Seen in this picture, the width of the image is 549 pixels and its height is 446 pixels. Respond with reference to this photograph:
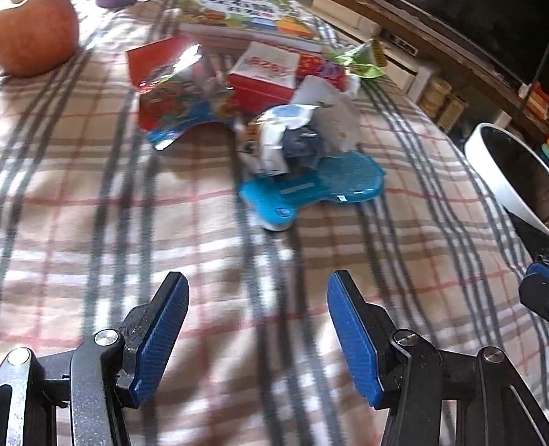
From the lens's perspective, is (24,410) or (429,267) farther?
(429,267)

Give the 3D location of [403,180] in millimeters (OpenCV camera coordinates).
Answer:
(103, -32, 237)

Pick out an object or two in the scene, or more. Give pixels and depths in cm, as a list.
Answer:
- book (245,11): 32.4 cm
- red box (270,75): 22.4 cm
- blue plastic lid (317,183): 19.3 cm
- green packet (360,62): 31.8 cm
- red-and-blue snack bag (173,95): 18.8 cm
- crumpled silver wrapper (301,139): 16.7 cm

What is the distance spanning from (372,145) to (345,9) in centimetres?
116.8

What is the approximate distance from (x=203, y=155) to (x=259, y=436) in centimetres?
16.3

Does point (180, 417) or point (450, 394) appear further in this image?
point (180, 417)

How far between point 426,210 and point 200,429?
0.21 m

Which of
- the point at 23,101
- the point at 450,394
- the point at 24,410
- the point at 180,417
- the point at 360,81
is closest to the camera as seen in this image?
the point at 24,410

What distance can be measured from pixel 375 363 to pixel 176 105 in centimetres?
19.0

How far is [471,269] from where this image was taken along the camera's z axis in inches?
8.08

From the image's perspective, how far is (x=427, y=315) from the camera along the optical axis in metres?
0.17

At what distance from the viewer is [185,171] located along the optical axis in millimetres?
184

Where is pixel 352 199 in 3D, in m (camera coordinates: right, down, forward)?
(0.048, -0.014, 0.194)

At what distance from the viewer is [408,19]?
98.3 centimetres

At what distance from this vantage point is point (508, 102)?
2.800 ft

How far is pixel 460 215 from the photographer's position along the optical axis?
0.24 metres

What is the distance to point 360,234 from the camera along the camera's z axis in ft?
0.63

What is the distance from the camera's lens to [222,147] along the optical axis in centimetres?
20.4
